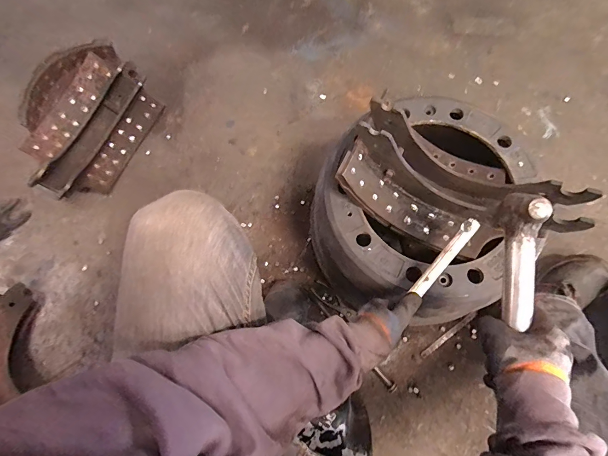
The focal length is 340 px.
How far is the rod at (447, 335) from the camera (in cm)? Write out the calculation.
Edge pixels: (420, 358), (475, 312)
True size: about 16.4 cm
Size in pixels = sqrt((475 - 420)^2 + (358 - 312)^2) = 72 px
Depth = focal length * true size / size in pixels = 340 * 16.4 / 72 = 77.4 cm
